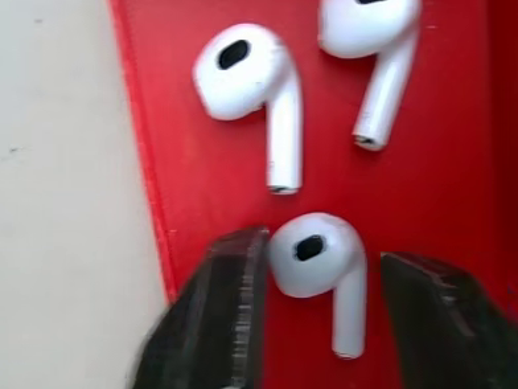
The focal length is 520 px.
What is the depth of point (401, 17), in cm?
10.0
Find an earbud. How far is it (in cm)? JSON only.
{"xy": [245, 70], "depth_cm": 10.1}
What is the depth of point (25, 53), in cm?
11.1
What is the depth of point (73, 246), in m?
0.116
